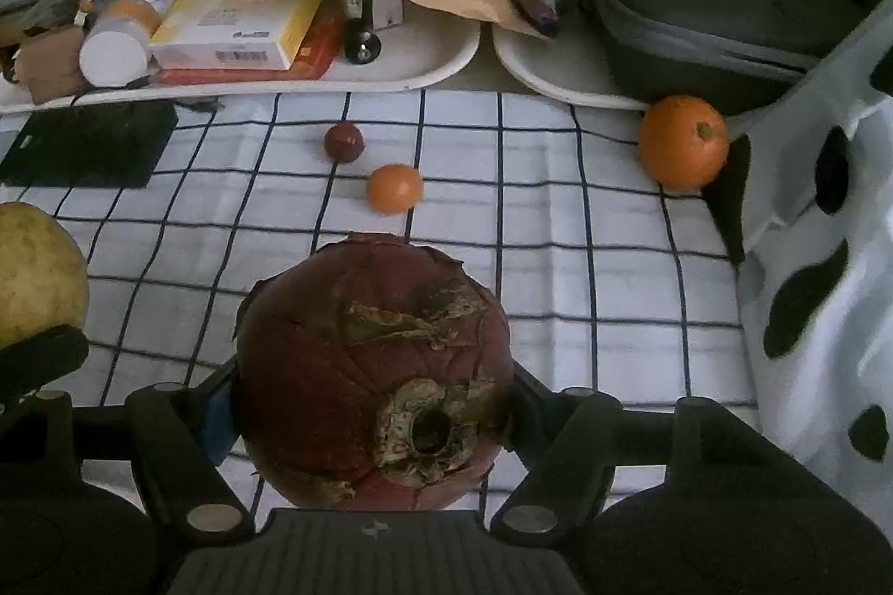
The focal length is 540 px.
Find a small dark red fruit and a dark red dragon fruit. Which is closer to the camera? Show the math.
Small dark red fruit: at (343, 140), depth ≈ 28.8 cm
Dark red dragon fruit: at (374, 365), depth ≈ 9.3 cm
Compare the depths: 9.3 < 28.8
Closer to the camera: dark red dragon fruit
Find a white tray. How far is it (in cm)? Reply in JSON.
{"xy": [430, 62], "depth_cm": 32.7}
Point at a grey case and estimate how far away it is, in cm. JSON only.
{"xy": [718, 21], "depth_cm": 22.5}
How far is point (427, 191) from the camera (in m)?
0.280
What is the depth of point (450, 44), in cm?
33.3
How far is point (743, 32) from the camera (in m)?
0.220
